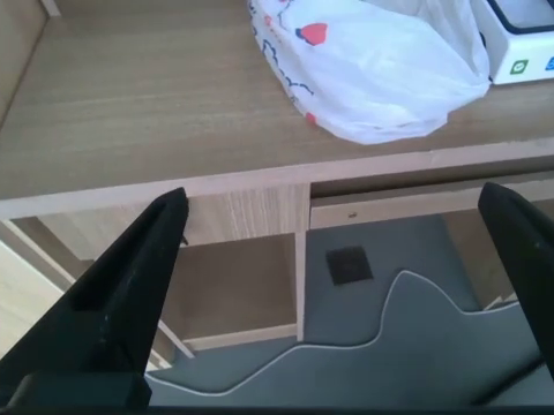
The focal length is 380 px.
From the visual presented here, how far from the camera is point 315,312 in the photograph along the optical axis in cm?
99.9

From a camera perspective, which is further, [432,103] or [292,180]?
[292,180]

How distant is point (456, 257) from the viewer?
3.542 ft

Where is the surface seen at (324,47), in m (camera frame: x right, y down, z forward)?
(0.041, -0.135, 0.324)

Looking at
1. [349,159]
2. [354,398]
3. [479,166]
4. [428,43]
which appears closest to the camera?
[428,43]

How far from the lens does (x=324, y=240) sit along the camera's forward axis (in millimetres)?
1133

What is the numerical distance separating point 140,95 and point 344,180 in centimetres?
25.4

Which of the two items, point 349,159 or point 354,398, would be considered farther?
point 354,398

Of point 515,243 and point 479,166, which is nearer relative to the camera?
point 515,243

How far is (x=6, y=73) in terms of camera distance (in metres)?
0.440

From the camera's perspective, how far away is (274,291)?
0.878 meters

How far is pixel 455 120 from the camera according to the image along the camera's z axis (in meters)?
0.400

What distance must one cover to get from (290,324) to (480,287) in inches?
20.11

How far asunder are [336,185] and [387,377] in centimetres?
64.5

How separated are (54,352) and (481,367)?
1.054 meters

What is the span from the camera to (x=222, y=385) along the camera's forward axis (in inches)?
34.99

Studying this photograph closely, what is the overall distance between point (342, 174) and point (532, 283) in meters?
0.292

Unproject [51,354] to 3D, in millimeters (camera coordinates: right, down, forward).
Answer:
(-43, 28, 73)

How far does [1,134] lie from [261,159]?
27.2 cm

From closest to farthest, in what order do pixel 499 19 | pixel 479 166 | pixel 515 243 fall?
pixel 515 243 < pixel 499 19 < pixel 479 166

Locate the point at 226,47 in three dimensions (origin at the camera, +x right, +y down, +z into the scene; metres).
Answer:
(-0.063, -0.200, 0.484)

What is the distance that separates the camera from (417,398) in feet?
2.893

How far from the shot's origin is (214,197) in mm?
410
